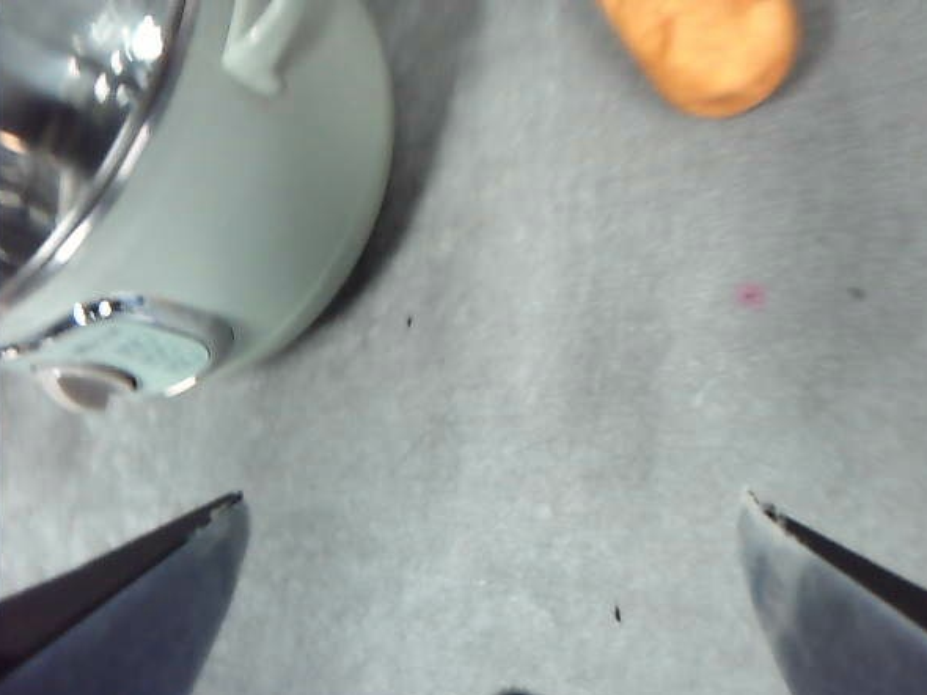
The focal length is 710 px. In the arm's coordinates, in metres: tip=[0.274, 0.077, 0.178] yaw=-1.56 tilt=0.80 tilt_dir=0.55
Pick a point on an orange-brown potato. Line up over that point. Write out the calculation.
Orange-brown potato: pixel (717, 55)
Where the gripper would land: (712, 572)
Gap right in the picture: about 0.025 m
Gap up in the picture: about 0.179 m
Picture right, in the arm's axes = (cos(yaw), sin(yaw)) = (cos(-1.56), sin(-1.56)) = (0.011, -1.000)
Picture up, in the arm's axes = (-sin(yaw), cos(yaw)) = (1.000, 0.011)
Move = gap right * picture right + gap up * picture up = 0.025 * (0.011, -1.000) + 0.179 * (1.000, 0.011) = (0.179, -0.023) m
New position = tip + move = (0.274, 0.077) + (0.179, -0.023) = (0.453, 0.054) m
Distance to move = sqrt(0.179^2 + (-0.023)^2) = 0.180 m
Lined up already (within 0.02 m)? 0.180 >= 0.02, so no
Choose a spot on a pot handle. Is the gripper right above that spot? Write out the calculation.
Pot handle: pixel (255, 43)
Where the gripper would land: (712, 572)
Gap right in the picture: about -0.119 m
Gap up in the picture: about 0.177 m
Picture right, in the arm's axes = (cos(yaw), sin(yaw)) = (cos(-1.56), sin(-1.56)) = (0.011, -1.000)
Picture up, in the arm's axes = (-sin(yaw), cos(yaw)) = (1.000, 0.011)
Move = gap right * picture right + gap up * picture up = -0.119 * (0.011, -1.000) + 0.177 * (1.000, 0.011) = (0.176, 0.121) m
New position = tip + move = (0.274, 0.077) + (0.176, 0.121) = (0.450, 0.198) m
Distance to move = sqrt(0.176^2 + 0.121^2) = 0.214 m
Lined up (within 0.02 m)? 0.214 >= 0.02, so no
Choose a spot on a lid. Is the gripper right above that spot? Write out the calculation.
Lid: pixel (80, 63)
Where the gripper would land: (712, 572)
Gap right in the picture: about -0.295 m
Gap up in the picture: about 0.261 m
Picture right, in the arm's axes = (cos(yaw), sin(yaw)) = (cos(-1.56), sin(-1.56)) = (0.011, -1.000)
Picture up, in the arm's axes = (-sin(yaw), cos(yaw)) = (1.000, 0.011)
Move = gap right * picture right + gap up * picture up = -0.295 * (0.011, -1.000) + 0.261 * (1.000, 0.011) = (0.258, 0.298) m
New position = tip + move = (0.274, 0.077) + (0.258, 0.298) = (0.532, 0.375) m
Distance to move = sqrt(0.258^2 + 0.298^2) = 0.394 m
Lined up (within 0.02 m)? 0.394 >= 0.02, so no
